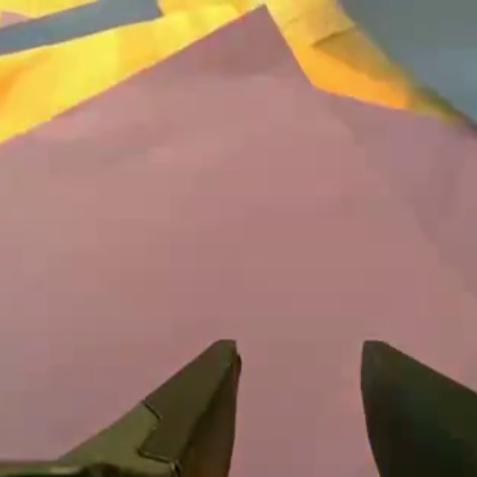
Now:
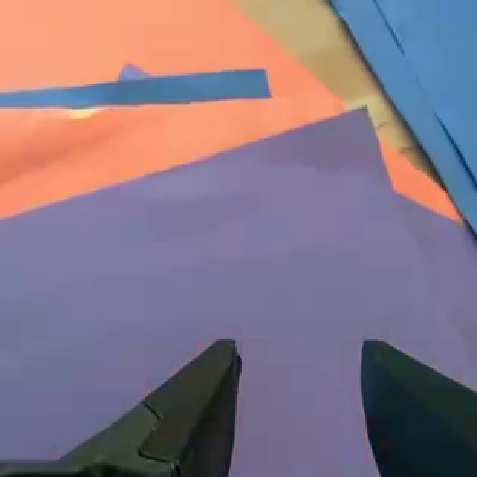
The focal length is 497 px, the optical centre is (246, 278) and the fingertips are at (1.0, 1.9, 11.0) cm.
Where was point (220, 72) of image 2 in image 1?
[100, 1]
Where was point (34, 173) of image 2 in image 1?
out of view
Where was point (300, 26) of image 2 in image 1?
out of view
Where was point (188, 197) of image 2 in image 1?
[96, 135]
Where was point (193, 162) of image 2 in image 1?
[94, 98]
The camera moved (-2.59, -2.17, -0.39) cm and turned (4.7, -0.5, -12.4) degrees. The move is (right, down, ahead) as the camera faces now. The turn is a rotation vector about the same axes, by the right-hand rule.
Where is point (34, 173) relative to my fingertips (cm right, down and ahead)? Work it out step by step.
Same point in image 1: out of view, so can't triangulate
Depth: about 21.6 cm
Right of the camera = (x - centre x) * depth / focal length = (34 - 246) * 21.6 / 497 = -9.2 cm
Down from the camera = (y - centre y) * depth / focal length = (173 - 278) * 21.6 / 497 = -4.6 cm
Offset = (right, down, depth) - fingertips = (-9.2, -4.6, 21.6) - (1.0, 1.9, 11.0) = (-10.2, -6.5, 10.6) cm
Between the fingers? no
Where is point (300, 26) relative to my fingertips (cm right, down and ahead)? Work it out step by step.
Same point in image 1: out of view, so can't triangulate
Depth: about 29.0 cm
Right of the camera = (x - centre x) * depth / focal length = (300 - 246) * 29.0 / 497 = 3.2 cm
Down from the camera = (y - centre y) * depth / focal length = (26 - 278) * 29.0 / 497 = -14.7 cm
Offset = (right, down, depth) - fingertips = (3.2, -14.7, 29.0) - (1.0, 1.9, 11.0) = (2.2, -16.6, 18.0) cm
Between the fingers? no
